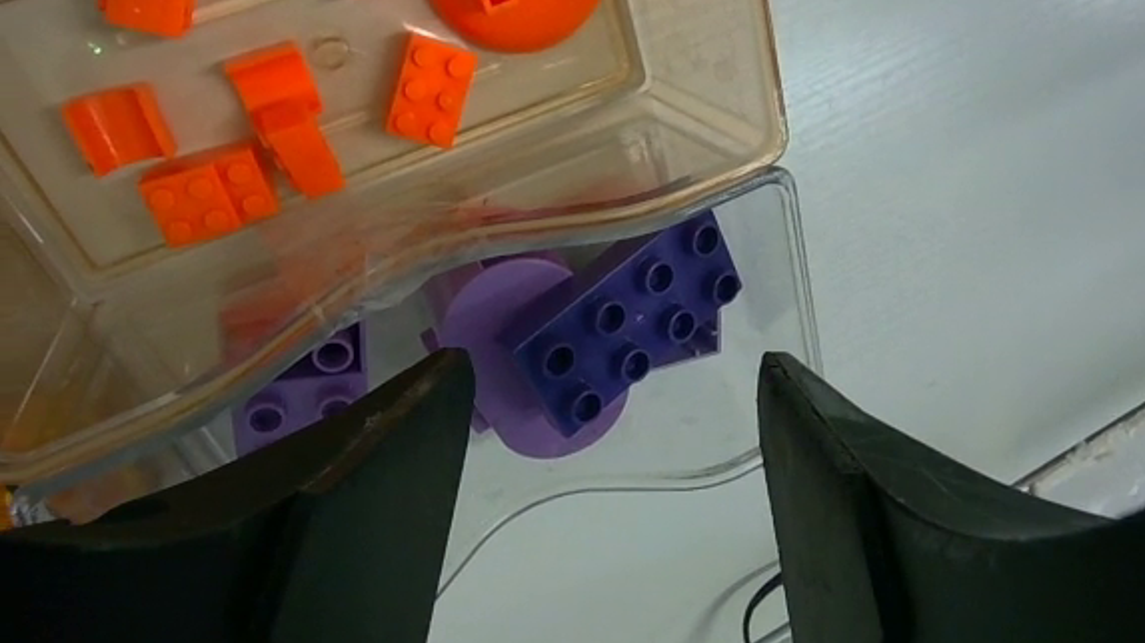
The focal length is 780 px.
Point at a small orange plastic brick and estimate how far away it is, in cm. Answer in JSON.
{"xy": [120, 130], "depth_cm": 16.5}
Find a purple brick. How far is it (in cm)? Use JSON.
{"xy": [640, 312], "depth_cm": 19.4}
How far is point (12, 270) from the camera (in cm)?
16.4
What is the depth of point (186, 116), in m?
0.17
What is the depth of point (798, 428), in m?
0.11
